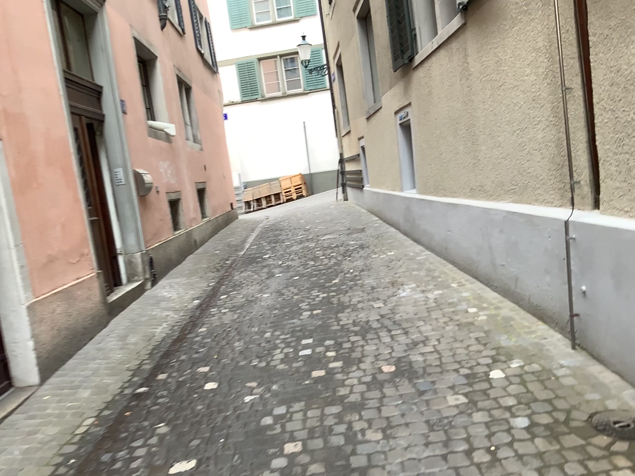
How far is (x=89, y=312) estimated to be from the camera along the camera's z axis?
14.3ft

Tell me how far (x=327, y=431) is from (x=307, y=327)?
1658mm

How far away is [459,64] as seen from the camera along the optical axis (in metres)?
4.57

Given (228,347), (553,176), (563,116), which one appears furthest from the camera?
(228,347)

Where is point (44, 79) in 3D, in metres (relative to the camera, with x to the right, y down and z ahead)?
(-2.21, -1.32, 4.37)

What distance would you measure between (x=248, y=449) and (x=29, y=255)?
237 centimetres

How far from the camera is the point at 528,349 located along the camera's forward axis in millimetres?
3260

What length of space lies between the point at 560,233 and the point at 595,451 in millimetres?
1538

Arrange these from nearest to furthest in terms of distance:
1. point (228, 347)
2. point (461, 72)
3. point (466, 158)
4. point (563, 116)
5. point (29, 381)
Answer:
1. point (563, 116)
2. point (29, 381)
3. point (228, 347)
4. point (461, 72)
5. point (466, 158)

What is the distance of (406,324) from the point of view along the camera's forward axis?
4035 mm

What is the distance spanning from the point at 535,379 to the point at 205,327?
287 cm

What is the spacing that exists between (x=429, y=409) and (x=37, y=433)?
2275 mm

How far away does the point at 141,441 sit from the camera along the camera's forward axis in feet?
9.63

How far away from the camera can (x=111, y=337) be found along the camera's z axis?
473 cm

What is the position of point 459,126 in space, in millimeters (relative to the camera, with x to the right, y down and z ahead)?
(1356, -1032, 4871)

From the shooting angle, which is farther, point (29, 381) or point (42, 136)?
point (42, 136)

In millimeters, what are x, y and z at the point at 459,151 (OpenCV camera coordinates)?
(1390, -824, 4996)

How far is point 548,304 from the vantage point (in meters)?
3.67

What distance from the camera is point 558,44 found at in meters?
3.10

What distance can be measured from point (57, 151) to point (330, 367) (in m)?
2.90

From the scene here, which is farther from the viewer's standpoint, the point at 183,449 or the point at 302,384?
the point at 302,384

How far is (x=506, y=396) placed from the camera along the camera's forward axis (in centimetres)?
277

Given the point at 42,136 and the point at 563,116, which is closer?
the point at 563,116
